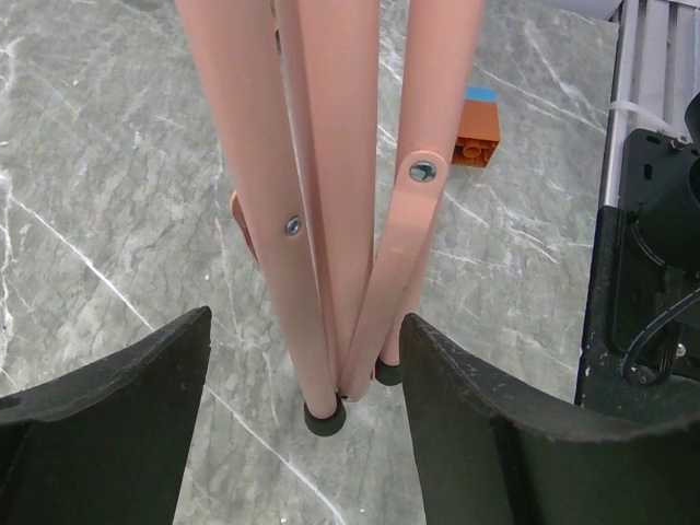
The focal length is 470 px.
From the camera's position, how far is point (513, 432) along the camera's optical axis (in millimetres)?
63

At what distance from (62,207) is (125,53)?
0.161 m

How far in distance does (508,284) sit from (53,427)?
0.313m

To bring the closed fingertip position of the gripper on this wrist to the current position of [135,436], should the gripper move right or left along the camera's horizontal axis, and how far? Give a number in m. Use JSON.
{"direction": "left", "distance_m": 0.026}

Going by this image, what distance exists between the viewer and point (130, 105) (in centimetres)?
37.5

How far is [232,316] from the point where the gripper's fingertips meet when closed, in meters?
0.170

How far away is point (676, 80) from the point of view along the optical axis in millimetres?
442

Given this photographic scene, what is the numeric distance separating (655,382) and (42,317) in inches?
15.53

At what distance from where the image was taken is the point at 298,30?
3.80 inches

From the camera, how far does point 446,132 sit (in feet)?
0.350

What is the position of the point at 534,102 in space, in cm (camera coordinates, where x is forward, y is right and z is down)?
(41.7, 15.9, -13.8)

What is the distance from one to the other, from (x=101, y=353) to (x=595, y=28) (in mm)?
519

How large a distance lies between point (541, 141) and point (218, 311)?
0.959ft

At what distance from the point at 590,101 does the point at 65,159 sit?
438 millimetres

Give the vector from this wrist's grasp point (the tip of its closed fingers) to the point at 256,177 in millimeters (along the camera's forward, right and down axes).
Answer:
(-40, -7, -38)

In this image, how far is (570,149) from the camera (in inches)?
15.62

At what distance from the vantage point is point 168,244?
1.063 feet

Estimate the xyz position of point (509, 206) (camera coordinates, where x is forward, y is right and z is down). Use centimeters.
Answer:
(36.6, 12.0, -4.3)

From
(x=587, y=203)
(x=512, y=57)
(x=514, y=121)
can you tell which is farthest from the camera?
(x=512, y=57)

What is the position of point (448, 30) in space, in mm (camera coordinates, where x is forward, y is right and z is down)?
(90, 19, -44)

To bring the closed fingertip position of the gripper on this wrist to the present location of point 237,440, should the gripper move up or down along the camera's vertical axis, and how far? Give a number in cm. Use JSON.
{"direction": "down", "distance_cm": 8.6}

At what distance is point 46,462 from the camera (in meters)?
0.059

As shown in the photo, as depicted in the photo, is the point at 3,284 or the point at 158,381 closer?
the point at 158,381

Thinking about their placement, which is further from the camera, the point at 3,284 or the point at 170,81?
the point at 170,81

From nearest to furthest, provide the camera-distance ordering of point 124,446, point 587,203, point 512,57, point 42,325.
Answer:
1. point 124,446
2. point 42,325
3. point 587,203
4. point 512,57

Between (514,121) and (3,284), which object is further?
(514,121)

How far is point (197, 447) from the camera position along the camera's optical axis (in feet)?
0.881
